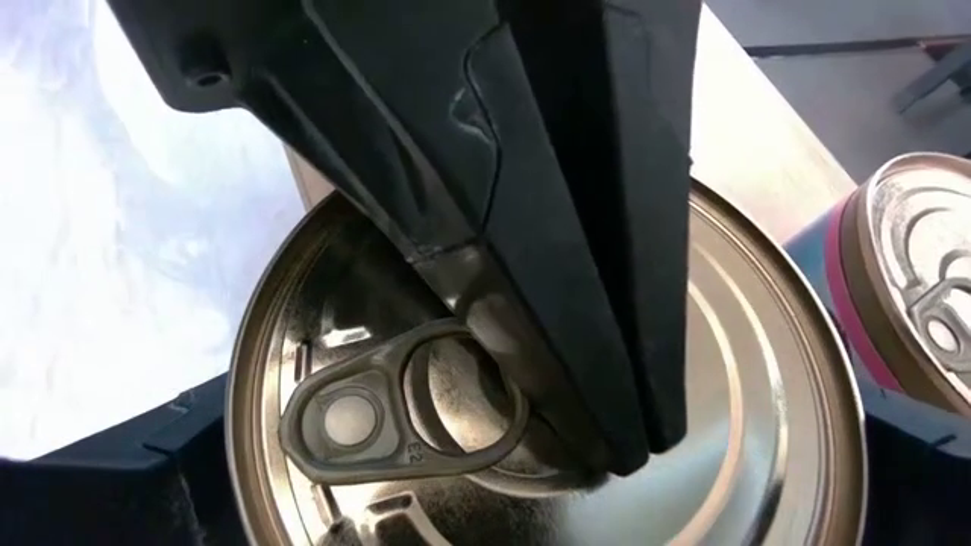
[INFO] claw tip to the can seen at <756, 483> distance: 4.9cm
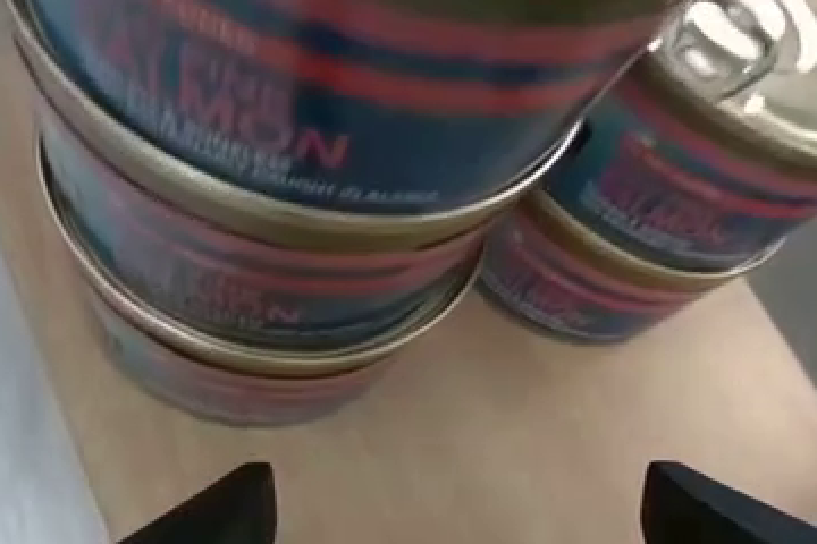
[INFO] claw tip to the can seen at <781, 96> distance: 9.3cm
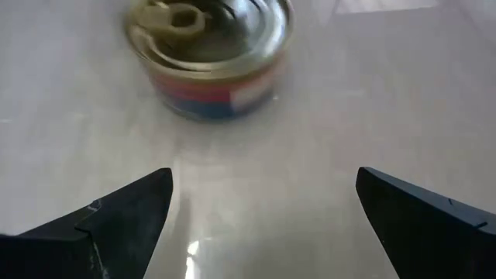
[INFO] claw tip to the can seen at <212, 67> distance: 5.7cm
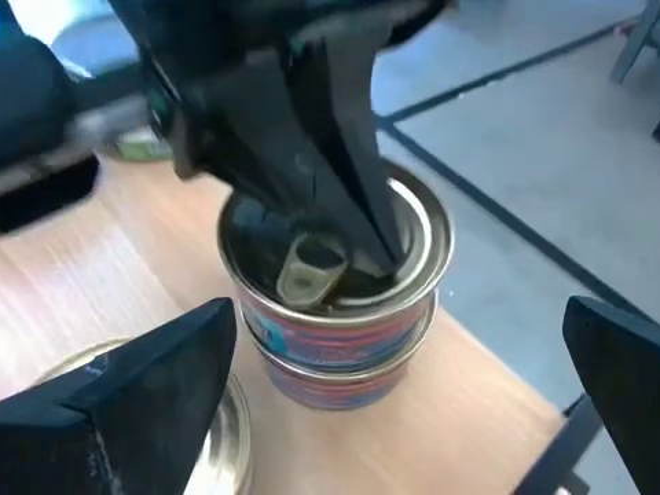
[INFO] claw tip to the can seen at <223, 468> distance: 11.8cm
